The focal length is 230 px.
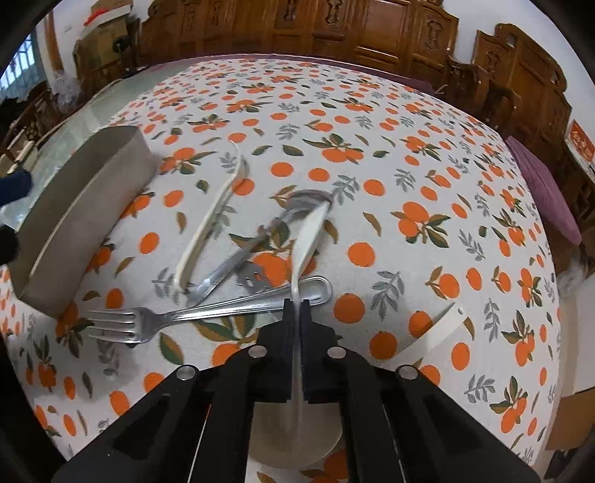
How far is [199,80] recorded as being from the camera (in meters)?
0.369

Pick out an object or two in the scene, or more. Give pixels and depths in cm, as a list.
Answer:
- metal fork [193, 314]: 13.8 cm
- small white dish [297, 438]: 10.4 cm
- white utensil handle [439, 330]: 13.1 cm

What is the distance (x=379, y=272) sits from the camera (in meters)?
0.157

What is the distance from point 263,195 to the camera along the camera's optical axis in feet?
0.622

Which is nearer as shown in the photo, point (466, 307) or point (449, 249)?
point (466, 307)

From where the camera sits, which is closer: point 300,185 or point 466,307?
point 466,307

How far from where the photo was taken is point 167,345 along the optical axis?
12.6cm

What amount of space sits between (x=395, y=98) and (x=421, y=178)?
242 millimetres

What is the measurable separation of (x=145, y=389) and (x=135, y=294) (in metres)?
0.072

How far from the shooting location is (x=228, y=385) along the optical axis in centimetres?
6.1

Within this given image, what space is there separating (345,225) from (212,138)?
18.7 cm

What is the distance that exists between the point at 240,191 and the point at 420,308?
17.3 centimetres

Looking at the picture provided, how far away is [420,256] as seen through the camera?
0.164 m

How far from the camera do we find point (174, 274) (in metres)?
0.151

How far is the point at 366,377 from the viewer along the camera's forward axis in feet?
0.213

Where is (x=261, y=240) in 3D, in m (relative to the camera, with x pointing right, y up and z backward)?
(-0.026, 0.007, -0.167)

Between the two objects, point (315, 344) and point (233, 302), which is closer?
point (315, 344)

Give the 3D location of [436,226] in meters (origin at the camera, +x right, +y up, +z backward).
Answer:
(0.128, 0.022, -0.180)
